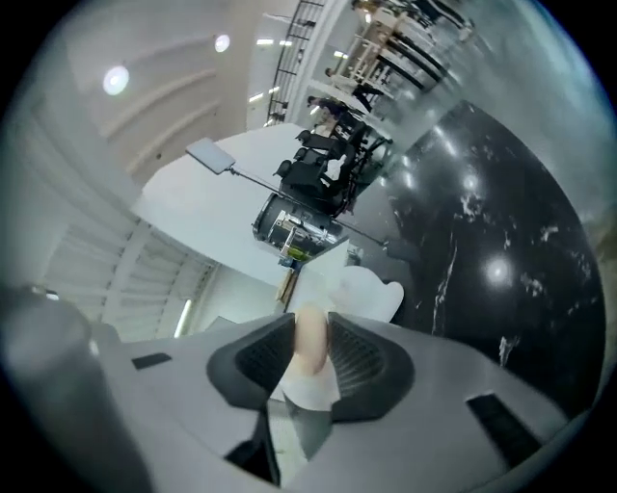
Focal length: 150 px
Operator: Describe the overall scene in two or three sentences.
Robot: This is a tilted, wide-angle view of a large indoor space with a white ceiling and bright lights. A glossy black surface with white marbling fills much of the right side, and there are dark chairs and people in the background. A grey gripper with dark ribbed pads is in the foreground.
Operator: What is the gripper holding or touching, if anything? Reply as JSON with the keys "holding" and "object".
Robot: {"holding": true, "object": "a pale, rounded beige item"}
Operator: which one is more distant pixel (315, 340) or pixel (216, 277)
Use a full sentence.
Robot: When pixel (315, 340) and pixel (216, 277) are compared by camera distance, the farther is pixel (216, 277).
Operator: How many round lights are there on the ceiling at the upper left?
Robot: Two round lights.
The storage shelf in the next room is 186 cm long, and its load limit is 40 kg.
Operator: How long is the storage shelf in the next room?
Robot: 186 cm
